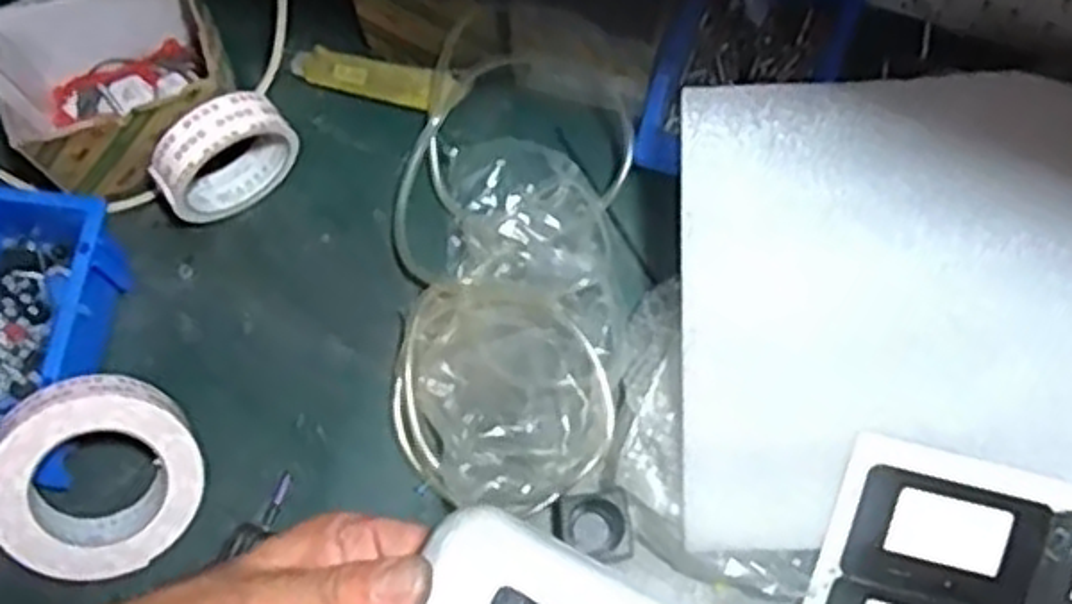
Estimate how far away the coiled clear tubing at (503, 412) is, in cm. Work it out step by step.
Edges: (512, 285), (512, 513)
Physical size ≈ 14.7 cm
Size in pixels = 513 - 285 = 228 px
Focal length ≈ 1070 px
Depth = focal length * physical size / size in pixels = 1070 * 14.7 / 228 = 69.0 cm
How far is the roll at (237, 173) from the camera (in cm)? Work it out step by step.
Edges: (164, 199), (283, 116)
Physical size ≈ 9.9 cm
Size in pixels = sqrt((283 - 164)^2 + (199 - 116)^2) = 145 px
Depth = focal length * physical size / size in pixels = 1070 * 9.9 / 145 = 73.1 cm
